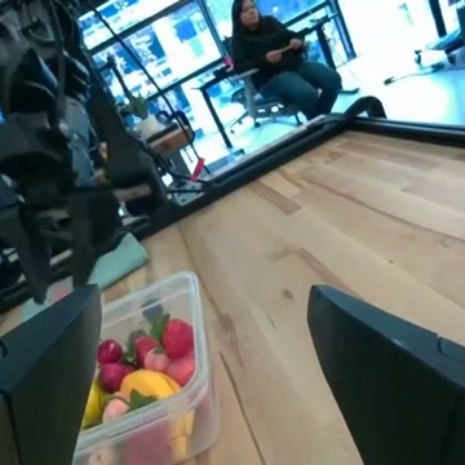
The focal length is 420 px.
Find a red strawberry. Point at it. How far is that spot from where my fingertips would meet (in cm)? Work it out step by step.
Where the fingertips would meet: pixel (216, 303), depth ~ 10.9 cm
Red strawberry: pixel (176, 340), depth ~ 36.0 cm
Ahead = object depth - fingertip depth = 36.0 - 10.9 = 25.1 cm
Right of the fingertips ~ -1.0 cm
Down from the fingertips ~ 7.4 cm
Distance = sqrt(ahead**2 + right**2 + down**2) = sqrt(25.1**2 + (-1.0)**2 + 7.4**2) = 26.2 cm
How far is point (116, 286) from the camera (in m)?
0.643
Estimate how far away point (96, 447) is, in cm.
27.0
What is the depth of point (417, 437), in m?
0.069
